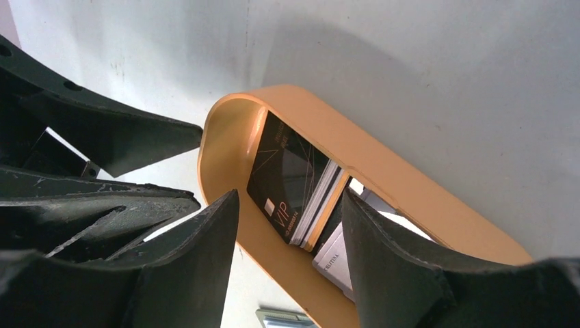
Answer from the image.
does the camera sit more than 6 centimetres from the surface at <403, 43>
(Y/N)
Y
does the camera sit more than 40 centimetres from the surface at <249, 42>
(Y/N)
N
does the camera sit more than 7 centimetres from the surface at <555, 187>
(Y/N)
Y
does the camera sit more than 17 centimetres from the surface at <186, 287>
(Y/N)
N
